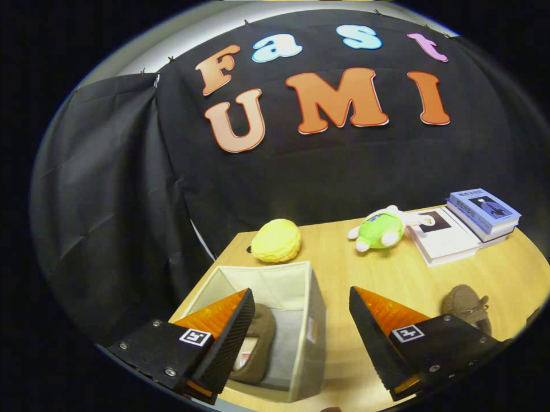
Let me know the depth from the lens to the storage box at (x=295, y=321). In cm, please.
About 31.9 cm.
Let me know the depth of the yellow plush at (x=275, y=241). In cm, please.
About 53.5 cm.
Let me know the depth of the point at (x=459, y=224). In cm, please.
About 35.9 cm.
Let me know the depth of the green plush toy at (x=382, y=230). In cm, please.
About 41.0 cm.
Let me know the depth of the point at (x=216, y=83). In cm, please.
About 69.4 cm.
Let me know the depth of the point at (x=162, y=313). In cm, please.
About 72.7 cm.
